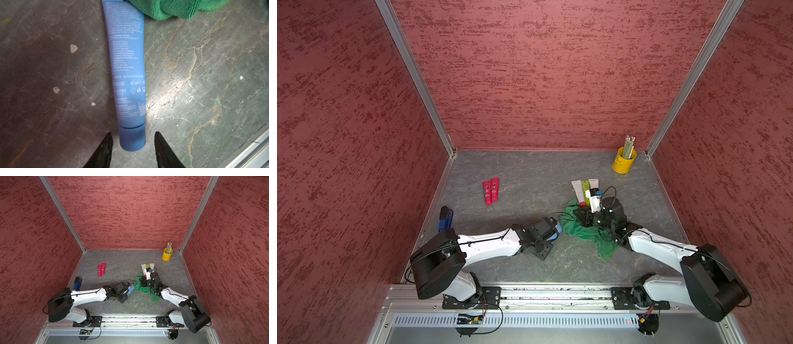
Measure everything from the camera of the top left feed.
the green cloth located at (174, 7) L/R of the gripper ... right
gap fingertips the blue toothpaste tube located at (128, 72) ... 60 millimetres
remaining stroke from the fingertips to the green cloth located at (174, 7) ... 44 millimetres
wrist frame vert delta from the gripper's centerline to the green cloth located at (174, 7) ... up 107 millimetres
